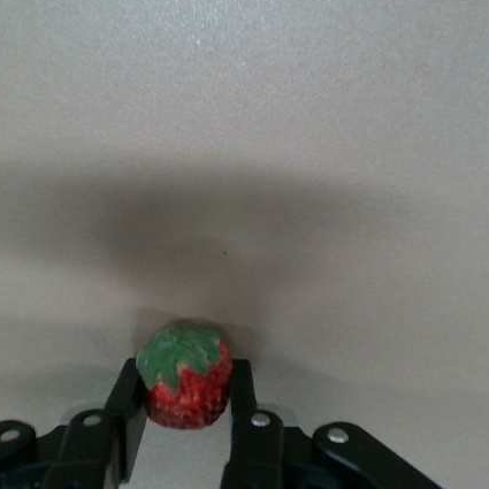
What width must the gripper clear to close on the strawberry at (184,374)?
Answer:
29 millimetres
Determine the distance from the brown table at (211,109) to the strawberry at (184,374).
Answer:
82 millimetres
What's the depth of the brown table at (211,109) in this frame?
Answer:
137 millimetres
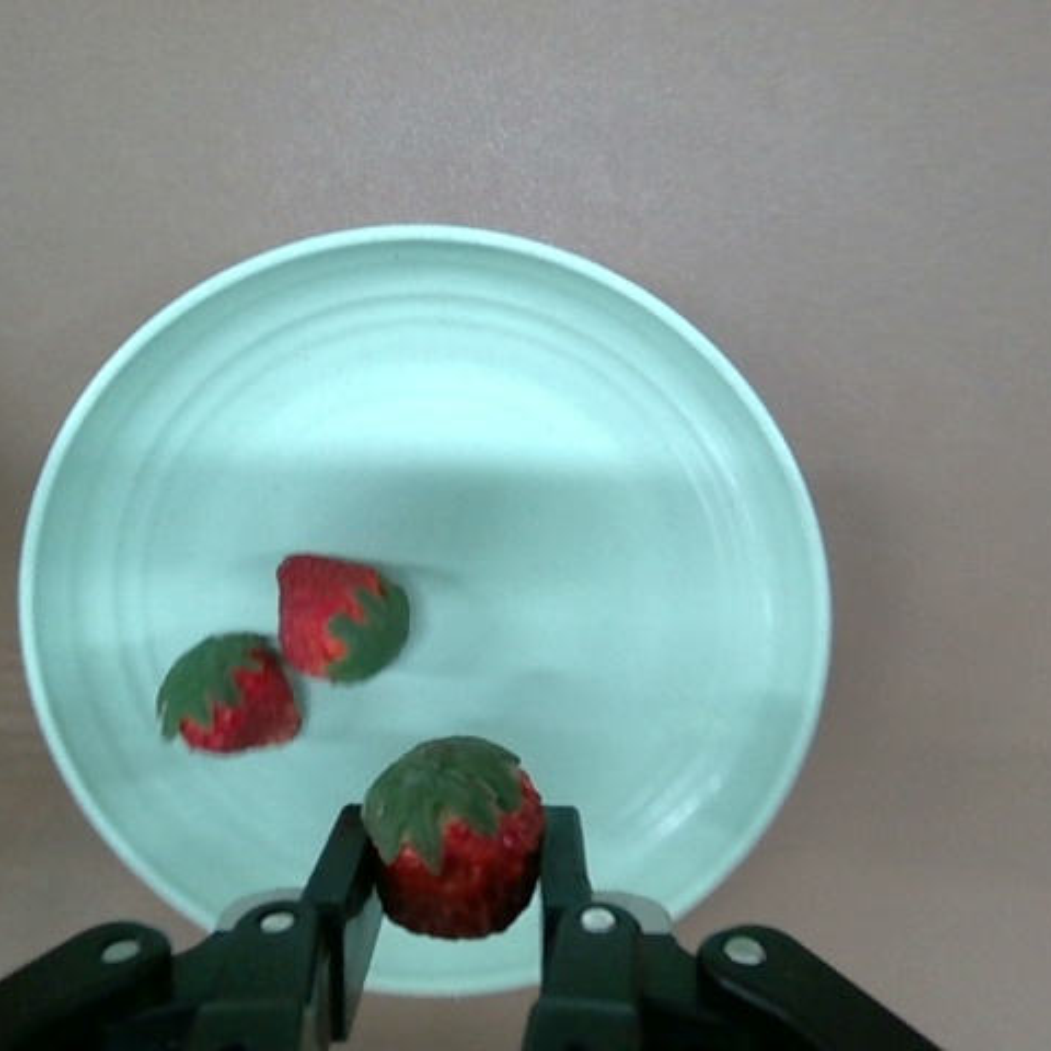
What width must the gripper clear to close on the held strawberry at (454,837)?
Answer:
29 millimetres
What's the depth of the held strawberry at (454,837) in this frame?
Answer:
139 millimetres
